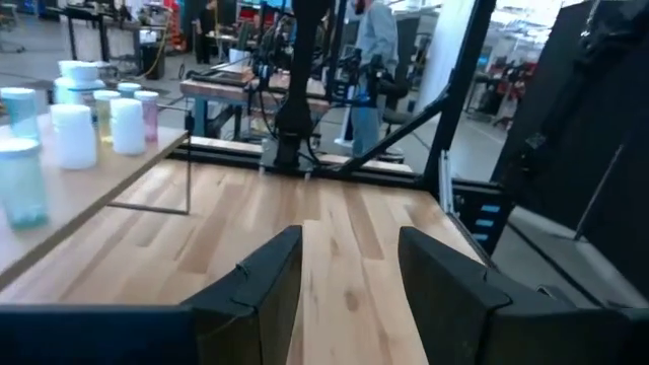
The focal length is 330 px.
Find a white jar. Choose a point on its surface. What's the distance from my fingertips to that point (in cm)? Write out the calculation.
Where the fingertips would meet: pixel (357, 242), depth ≈ 11.0 cm
White jar: pixel (75, 135), depth ≈ 32.2 cm
Ahead = object depth - fingertip depth = 32.2 - 11.0 = 21.2 cm
Right of the fingertips ≈ -25.9 cm
Down from the fingertips ≈ -6.9 cm
Total distance = √(ahead² + right² + down²) = √(21.2² + (-25.9)² + (-6.9)²) = 34.2 cm
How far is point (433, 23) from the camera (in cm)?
362.4
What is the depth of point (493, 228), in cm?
87.0
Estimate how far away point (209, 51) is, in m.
4.165
